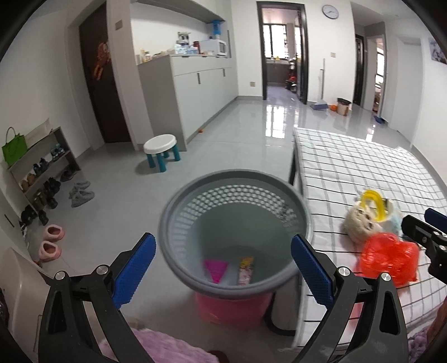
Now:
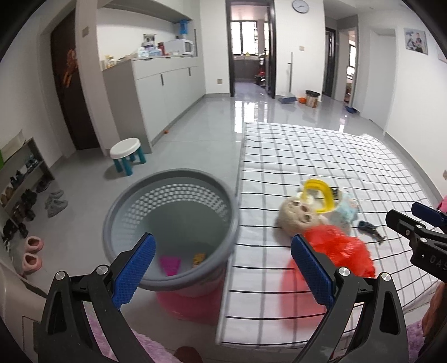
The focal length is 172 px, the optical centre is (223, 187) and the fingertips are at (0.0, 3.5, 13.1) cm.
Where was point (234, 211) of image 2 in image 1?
[308, 216]
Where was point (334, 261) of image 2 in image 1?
[392, 267]
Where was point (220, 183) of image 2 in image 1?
[288, 186]
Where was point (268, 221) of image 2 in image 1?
[334, 227]
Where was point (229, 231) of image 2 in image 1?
[306, 235]
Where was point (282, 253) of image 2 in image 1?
[349, 258]
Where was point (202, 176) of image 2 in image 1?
[267, 178]
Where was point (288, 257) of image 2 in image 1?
[353, 262]
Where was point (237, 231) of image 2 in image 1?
[312, 236]
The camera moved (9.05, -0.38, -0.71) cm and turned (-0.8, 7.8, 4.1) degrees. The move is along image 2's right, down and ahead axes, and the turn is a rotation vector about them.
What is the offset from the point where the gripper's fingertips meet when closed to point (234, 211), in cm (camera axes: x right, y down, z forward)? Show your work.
Same point in image 1: (308, 216)
Lens distortion: too large to triangulate
Depth by eye ≈ 28.4 cm
Right of the camera ≈ 1.7 cm
Down from the camera ≈ 4.1 cm
Offset = (right, down, depth) − fingertips = (1.7, 4.1, 28.4) − (0.0, 3.5, 13.1) = (1.7, 0.6, 15.3) cm
Between the fingers? no
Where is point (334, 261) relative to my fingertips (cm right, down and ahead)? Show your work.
Same point in image 1: (392, 267)
Lens distortion: too large to triangulate
Depth by eye ≈ 14.5 cm
Right of the camera ≈ 12.1 cm
Down from the camera ≈ 8.2 cm
Offset = (right, down, depth) − fingertips = (12.1, 8.2, 14.5) − (0.0, 3.5, 13.1) = (12.1, 4.7, 1.4) cm
Between the fingers? no
